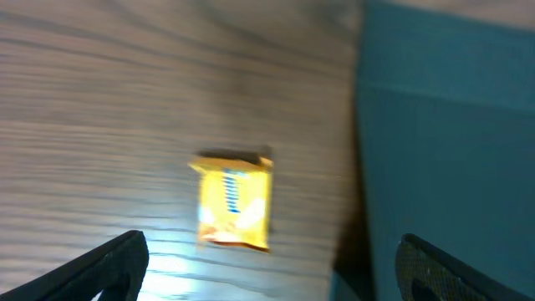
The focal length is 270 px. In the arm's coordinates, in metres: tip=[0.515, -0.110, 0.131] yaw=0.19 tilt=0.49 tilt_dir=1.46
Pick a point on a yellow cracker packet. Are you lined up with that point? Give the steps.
Yellow cracker packet: pixel (235, 192)
Where the gripper would land: (245, 197)
Error right in the image ≈ -0.007 m
Error up in the image ≈ 0.003 m
Image right, in the arm's axes = (cos(yaw), sin(yaw)) = (cos(0.19), sin(0.19)) = (0.982, 0.189)
Image up, in the arm's axes = (-sin(yaw), cos(yaw)) = (-0.189, 0.982)
Move = error right × image right + error up × image up = -0.007 × (0.982, 0.189) + 0.003 × (-0.189, 0.982) = (-0.007, 0.002) m
New position = tip + move = (0.515, -0.110) + (-0.007, 0.002) = (0.508, -0.108) m
Length of the move = √((-0.007)² + 0.002²) = 0.007 m
Lined up (within 0.02 m)? 0.007 < 0.02, so yes
